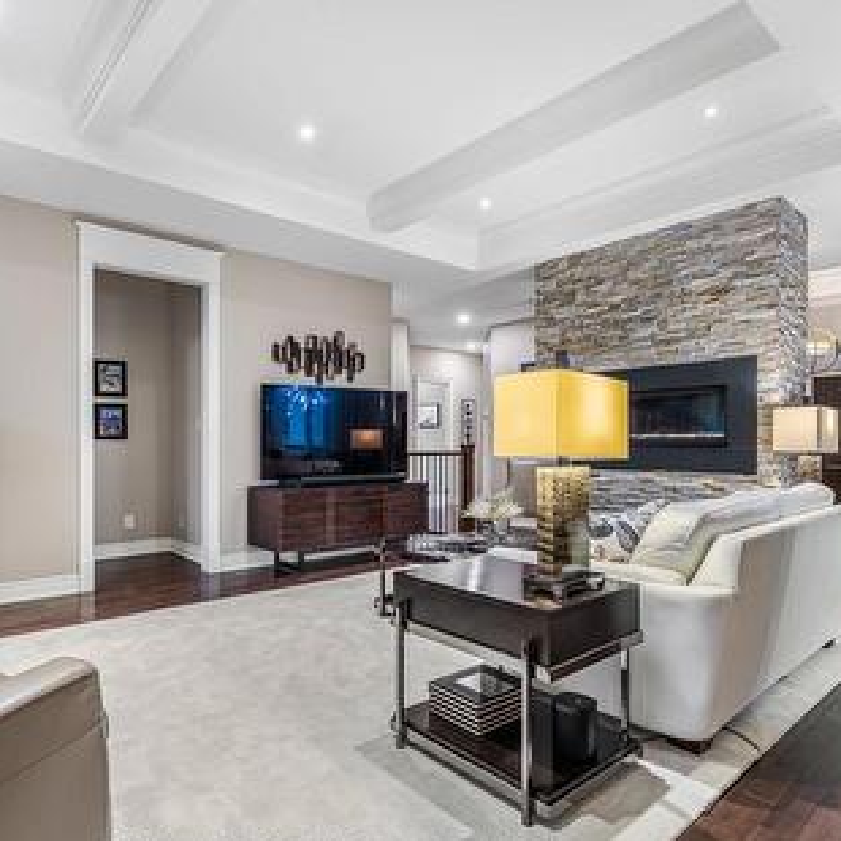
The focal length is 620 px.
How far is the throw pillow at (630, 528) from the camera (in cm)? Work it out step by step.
Opposite edges: (589, 521), (668, 502)
Real span ≈ 33.5 cm
Span in the image = √((668 - 589)² + (521 - 502)²) = 81 px
Depth = focal length × real span / span in the image = 620 × 33.5 / 81 = 256.4 cm
